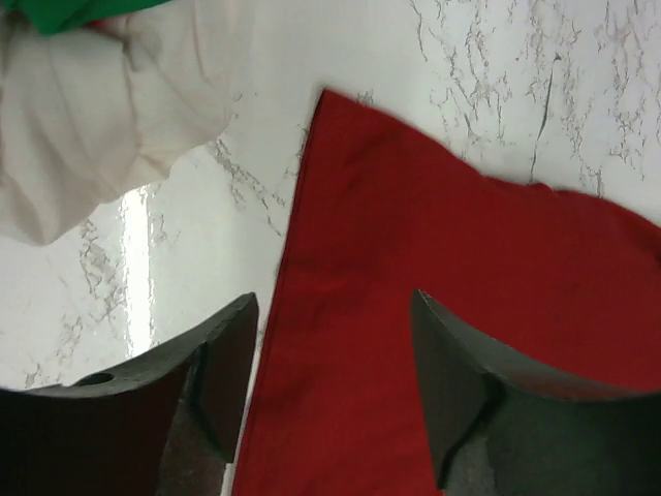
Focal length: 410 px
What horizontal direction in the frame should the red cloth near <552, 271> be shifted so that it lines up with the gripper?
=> Left
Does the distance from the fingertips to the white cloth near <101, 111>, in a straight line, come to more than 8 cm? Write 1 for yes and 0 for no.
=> 1
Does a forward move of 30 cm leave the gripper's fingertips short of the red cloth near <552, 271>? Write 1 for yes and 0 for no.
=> 0
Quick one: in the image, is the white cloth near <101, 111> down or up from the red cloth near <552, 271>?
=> Up
